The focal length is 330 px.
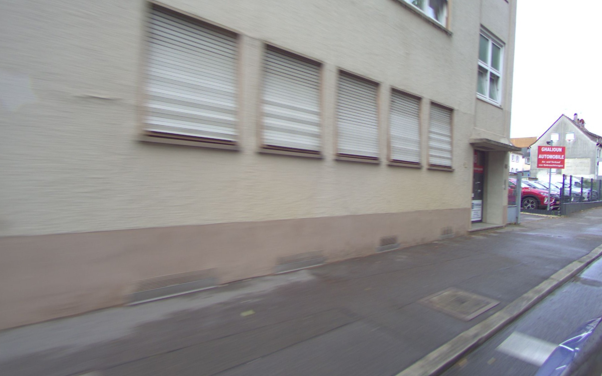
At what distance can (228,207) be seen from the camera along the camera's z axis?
13.9 ft

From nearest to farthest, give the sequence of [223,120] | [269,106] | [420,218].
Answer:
1. [223,120]
2. [269,106]
3. [420,218]

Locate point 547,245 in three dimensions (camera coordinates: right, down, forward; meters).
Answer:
(5.42, 1.22, 7.27)

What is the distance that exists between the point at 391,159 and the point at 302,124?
7.23 ft

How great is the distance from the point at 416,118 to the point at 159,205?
537 centimetres

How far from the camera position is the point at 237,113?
4.21 meters

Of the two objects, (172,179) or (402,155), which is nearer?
(172,179)

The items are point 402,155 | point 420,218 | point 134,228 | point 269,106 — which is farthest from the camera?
point 420,218

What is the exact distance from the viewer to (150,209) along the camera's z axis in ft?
11.9

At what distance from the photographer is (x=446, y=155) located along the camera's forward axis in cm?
772

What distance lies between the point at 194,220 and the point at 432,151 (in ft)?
17.9

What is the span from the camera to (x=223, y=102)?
4090 millimetres

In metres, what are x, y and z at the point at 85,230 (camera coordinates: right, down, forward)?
(-2.09, 0.40, 3.25)

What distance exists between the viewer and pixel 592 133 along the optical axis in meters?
52.9

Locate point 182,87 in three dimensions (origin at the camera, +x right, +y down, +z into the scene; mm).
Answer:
(-1359, -1117, 3798)

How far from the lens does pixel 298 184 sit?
493cm

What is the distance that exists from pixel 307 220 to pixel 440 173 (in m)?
4.10

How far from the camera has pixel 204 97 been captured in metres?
3.95

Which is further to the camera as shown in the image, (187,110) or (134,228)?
(187,110)

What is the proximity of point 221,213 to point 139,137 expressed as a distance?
127 centimetres

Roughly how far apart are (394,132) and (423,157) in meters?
1.17

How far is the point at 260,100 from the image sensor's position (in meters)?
4.42

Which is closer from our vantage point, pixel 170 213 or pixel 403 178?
pixel 170 213
